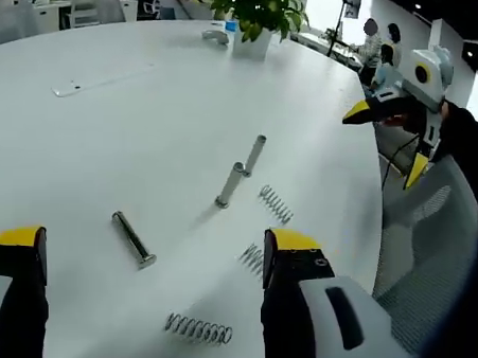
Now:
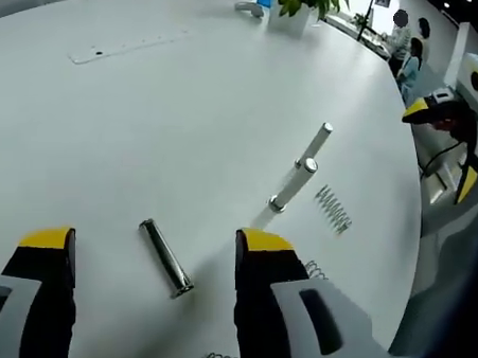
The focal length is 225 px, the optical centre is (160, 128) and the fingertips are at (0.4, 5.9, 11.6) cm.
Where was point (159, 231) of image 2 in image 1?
[127, 219]
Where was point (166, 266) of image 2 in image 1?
[135, 242]
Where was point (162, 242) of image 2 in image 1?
[129, 226]
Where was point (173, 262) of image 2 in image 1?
[139, 239]
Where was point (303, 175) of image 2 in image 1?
[237, 175]
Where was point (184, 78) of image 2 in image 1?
[152, 107]
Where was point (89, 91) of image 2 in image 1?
[70, 120]
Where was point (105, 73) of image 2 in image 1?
[82, 103]
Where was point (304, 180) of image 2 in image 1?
[237, 180]
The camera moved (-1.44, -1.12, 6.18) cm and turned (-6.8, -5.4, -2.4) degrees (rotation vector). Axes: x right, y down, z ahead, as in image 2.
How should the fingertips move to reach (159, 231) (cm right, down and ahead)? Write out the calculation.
In image 1: (127, 219)
Lens distortion: small
With the camera's turn undone = (127, 219) rotated by (6.8, 5.4, 2.4) degrees = (146, 188)
Disparity in y = 188 - 231 = -43 px
Pixels from centre = 188 - 128 = 60 px
Depth = (focal length * move down - pixels from centre * move ahead) / disparity = (225 * (-1.12) - 60 * 6.18) / (-43) = (-252 - 370.8) / (-43) = -622.8 / (-43) = 14.5 cm
Right of the camera: about 0.0 cm
Down from the camera: about 7.2 cm
Offset = (right, down, depth) - fingertips = (0.0, 7.2, 14.5) - (0.4, 5.9, 11.6) = (-0.4, 1.3, 2.9) cm
If I closed now, would that point be between the fingertips? no
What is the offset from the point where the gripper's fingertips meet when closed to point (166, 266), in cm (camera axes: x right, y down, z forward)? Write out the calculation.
In image 1: (135, 242)
Lens distortion: too large to triangulate
Depth: about 12.8 cm
Right of the camera: about 0.5 cm
Down from the camera: about 9.1 cm
Offset = (right, down, depth) - fingertips = (0.5, 9.1, 12.8) - (0.4, 5.9, 11.6) = (0.1, 3.2, 1.2) cm
If I closed now, would that point be between the fingertips? no
